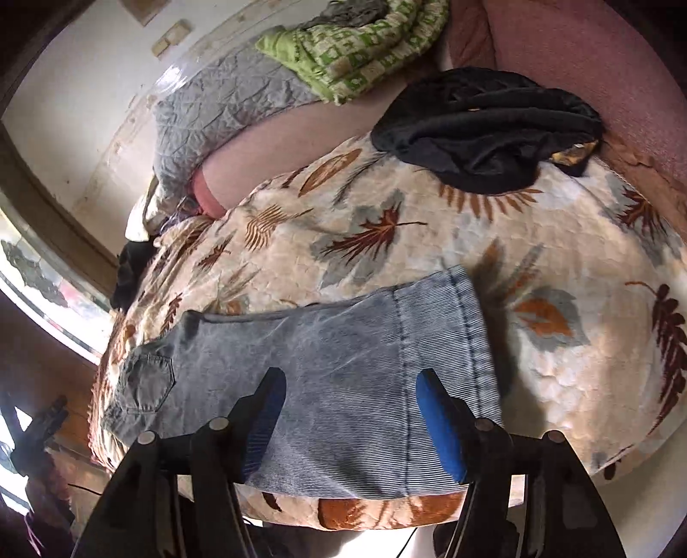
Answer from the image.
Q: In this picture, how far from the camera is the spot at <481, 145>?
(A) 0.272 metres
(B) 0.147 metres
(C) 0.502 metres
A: A
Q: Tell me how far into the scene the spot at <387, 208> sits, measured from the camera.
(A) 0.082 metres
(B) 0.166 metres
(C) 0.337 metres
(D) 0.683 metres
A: C
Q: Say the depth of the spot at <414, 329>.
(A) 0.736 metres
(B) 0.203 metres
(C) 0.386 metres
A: B
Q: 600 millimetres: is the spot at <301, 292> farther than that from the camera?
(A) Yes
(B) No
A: B
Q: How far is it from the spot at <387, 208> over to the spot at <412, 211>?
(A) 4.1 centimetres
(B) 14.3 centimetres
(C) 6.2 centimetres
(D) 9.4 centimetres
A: A
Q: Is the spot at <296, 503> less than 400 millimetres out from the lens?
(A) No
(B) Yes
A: B
